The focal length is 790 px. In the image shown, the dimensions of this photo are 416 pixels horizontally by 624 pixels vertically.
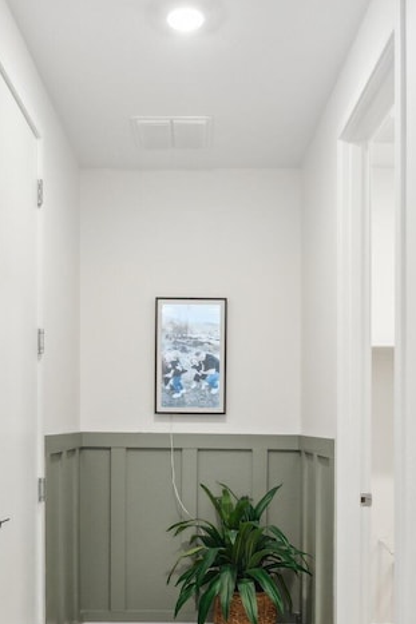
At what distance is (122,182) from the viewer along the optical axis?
4372 mm

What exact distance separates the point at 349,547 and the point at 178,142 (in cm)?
208

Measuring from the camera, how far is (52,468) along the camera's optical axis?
10.8 ft

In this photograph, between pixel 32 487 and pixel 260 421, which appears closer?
pixel 32 487

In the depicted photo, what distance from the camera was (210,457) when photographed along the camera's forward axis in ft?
13.8

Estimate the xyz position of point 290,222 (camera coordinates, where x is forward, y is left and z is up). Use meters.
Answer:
(4.37, -0.44, 0.47)

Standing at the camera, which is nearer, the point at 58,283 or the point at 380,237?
the point at 58,283

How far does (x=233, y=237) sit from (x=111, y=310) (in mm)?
763

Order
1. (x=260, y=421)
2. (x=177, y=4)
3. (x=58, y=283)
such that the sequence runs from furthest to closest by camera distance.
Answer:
(x=260, y=421)
(x=58, y=283)
(x=177, y=4)

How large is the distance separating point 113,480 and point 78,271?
1.12 meters

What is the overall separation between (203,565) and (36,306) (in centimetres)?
146

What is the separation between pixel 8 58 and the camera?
8.73 feet

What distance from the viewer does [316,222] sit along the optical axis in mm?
3837

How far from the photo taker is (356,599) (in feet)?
9.99

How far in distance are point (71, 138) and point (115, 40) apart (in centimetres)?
108

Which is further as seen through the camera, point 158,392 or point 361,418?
point 158,392

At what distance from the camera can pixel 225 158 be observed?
4.22 metres

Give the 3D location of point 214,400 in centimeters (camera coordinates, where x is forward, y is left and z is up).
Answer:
(424, -4, -48)

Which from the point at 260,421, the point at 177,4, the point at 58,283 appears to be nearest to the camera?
the point at 177,4

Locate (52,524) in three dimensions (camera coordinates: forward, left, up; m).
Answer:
(3.25, 0.65, -0.90)

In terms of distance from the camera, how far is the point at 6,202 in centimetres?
264

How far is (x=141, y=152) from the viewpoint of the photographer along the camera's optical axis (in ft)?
13.5

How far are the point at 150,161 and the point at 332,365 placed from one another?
5.28 ft
